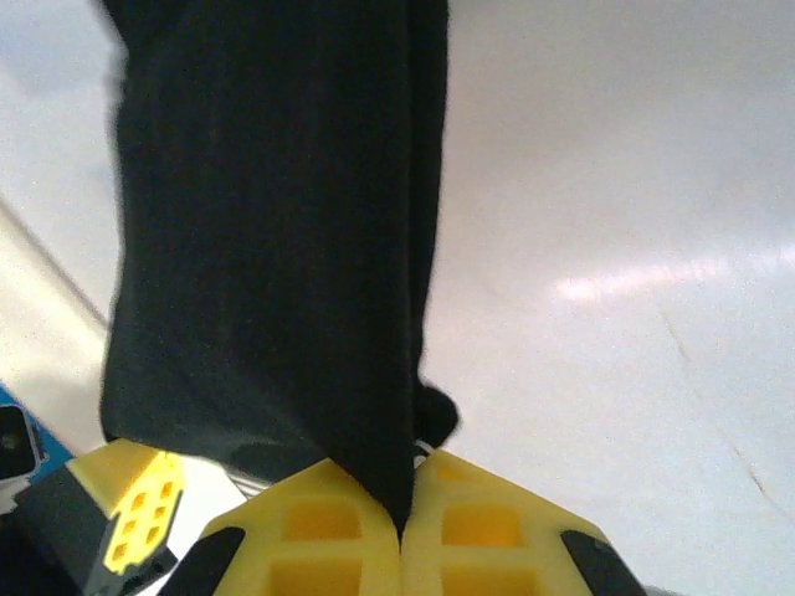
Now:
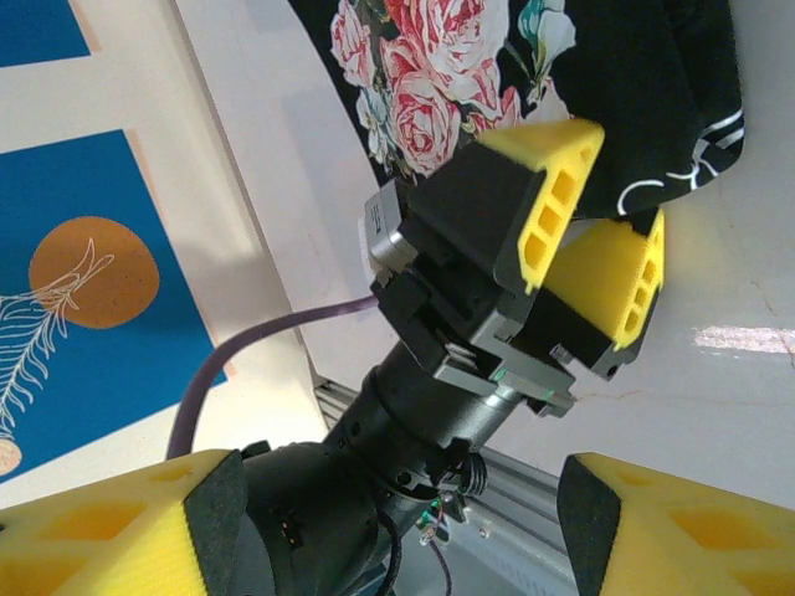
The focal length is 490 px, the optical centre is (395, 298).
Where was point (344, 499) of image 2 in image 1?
moved
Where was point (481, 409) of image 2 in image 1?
out of view
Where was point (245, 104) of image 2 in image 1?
[57, 214]
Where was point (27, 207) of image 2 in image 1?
out of view
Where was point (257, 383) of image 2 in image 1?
hidden
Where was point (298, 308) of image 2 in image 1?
hidden
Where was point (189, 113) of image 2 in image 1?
out of view
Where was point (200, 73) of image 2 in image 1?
out of view
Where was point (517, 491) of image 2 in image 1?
hidden
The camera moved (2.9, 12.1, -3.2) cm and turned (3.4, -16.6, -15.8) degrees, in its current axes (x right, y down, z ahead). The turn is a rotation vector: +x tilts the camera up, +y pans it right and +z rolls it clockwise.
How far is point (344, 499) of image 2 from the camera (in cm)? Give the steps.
In image 1: it moved, so can't triangulate
Depth ≈ 18.0 cm
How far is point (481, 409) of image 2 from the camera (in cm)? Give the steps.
In image 1: out of view, so can't triangulate
Depth ≈ 19.0 cm
